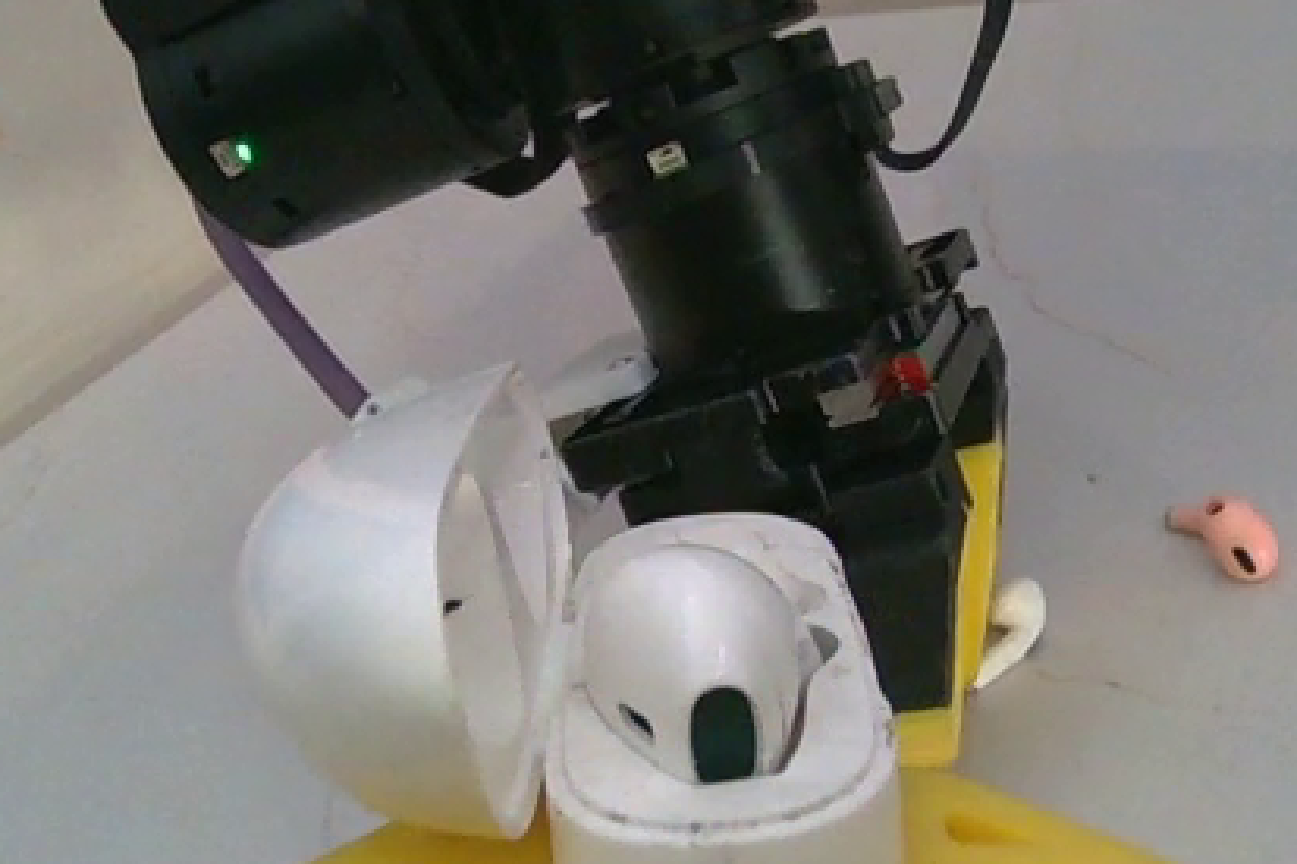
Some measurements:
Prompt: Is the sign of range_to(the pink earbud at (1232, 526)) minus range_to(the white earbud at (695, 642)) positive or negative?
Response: Positive

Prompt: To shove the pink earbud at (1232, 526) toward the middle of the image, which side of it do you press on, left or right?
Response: Right

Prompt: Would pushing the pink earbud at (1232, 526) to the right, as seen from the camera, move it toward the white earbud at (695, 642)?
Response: No

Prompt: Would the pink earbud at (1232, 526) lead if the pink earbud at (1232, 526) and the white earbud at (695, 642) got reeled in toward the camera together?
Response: No

